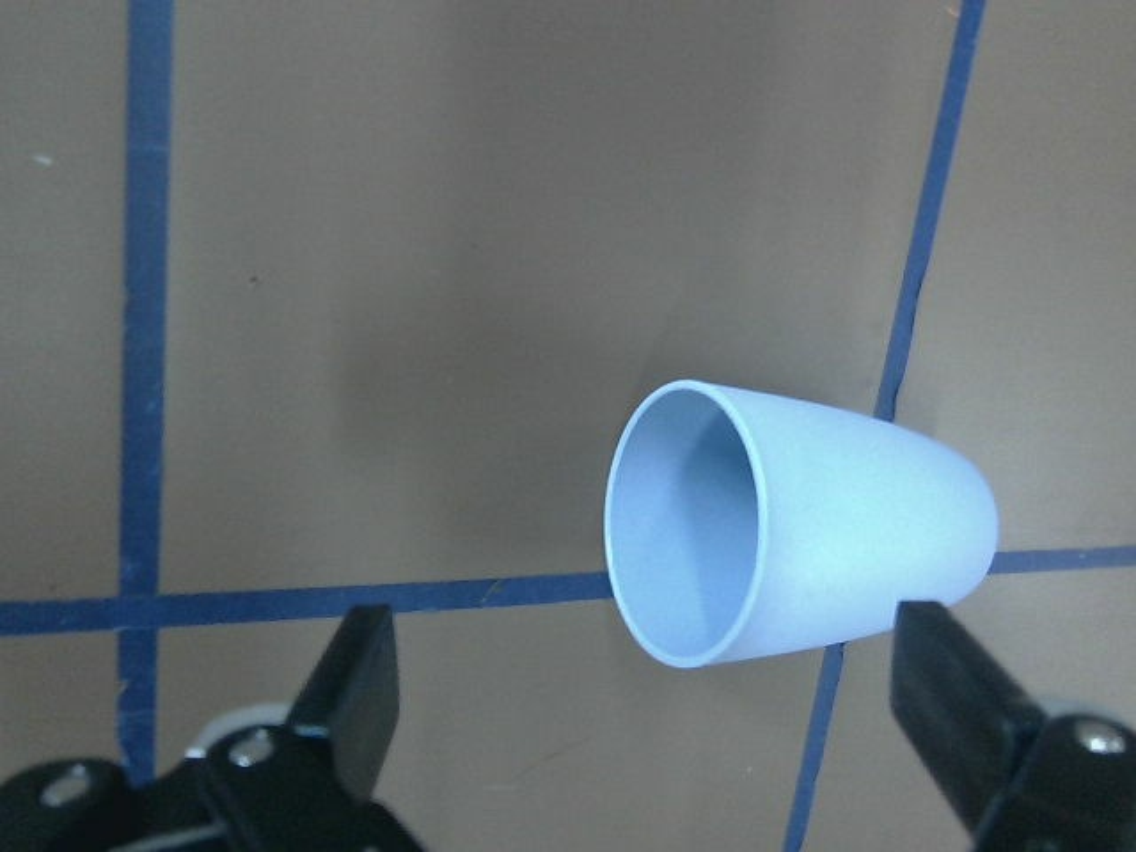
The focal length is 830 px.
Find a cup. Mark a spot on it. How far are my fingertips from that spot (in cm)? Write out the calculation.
Where the fingertips would meet: at (642, 624), depth: about 15.9 cm
Cup: at (774, 522), depth: about 20.1 cm
Ahead = object depth - fingertip depth = 20.1 - 15.9 = 4.2 cm
Right of the fingertips: about 3.5 cm
Down from the fingertips: about -1.5 cm
Distance = sqrt(ahead^2 + right^2 + down^2) = sqrt(4.2^2 + 3.5^2 + (-1.5)^2) = 5.7 cm
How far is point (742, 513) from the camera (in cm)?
27.6
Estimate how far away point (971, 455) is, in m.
0.324
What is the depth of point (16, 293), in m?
0.202
